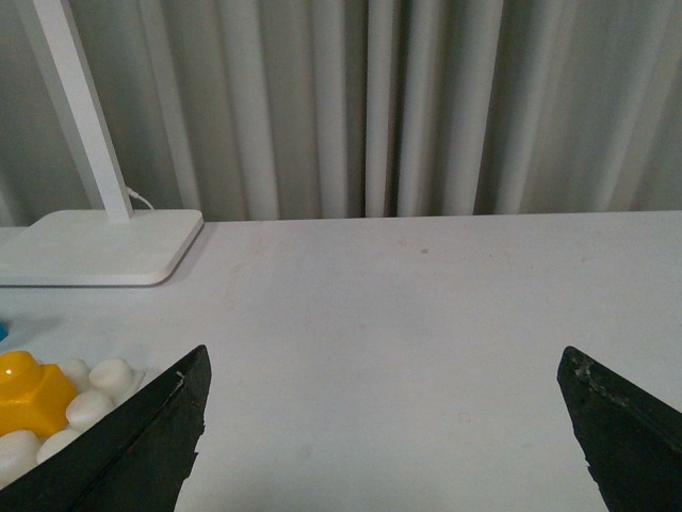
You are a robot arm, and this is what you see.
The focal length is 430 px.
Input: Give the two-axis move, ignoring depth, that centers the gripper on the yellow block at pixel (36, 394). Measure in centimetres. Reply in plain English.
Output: To face the yellow block at pixel (36, 394) head-on, the hand should translate 19.5 cm left and 12.9 cm down.
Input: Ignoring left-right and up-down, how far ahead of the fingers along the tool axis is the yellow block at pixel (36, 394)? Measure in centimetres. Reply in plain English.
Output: Depth-wise, along the approach, the yellow block at pixel (36, 394) lies in front of the fingers by 10.5 cm.
